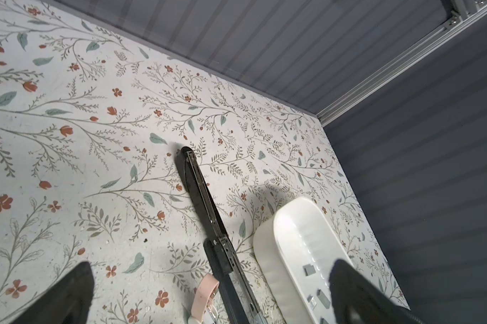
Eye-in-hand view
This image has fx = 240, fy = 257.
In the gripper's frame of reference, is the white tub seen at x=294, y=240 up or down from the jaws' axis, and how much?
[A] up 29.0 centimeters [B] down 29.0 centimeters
[B]
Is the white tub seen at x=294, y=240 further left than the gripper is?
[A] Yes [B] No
[B]
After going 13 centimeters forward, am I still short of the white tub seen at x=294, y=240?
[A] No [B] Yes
[B]
